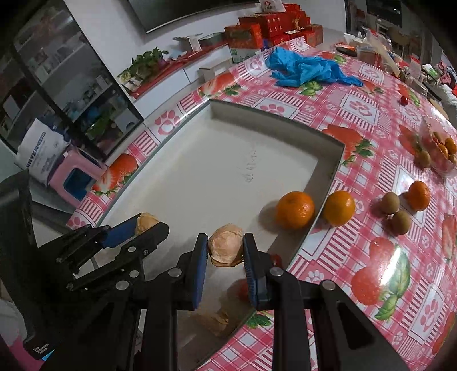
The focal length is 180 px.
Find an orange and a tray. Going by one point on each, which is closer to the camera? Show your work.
Orange: pixel (296, 206), depth ~ 14.2 cm
Tray: pixel (229, 163), depth ~ 21.9 cm
Depths: 14.2 < 21.9
Closer to the camera: orange
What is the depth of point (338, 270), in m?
0.13
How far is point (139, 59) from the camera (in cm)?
104.9
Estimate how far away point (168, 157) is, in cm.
24.5
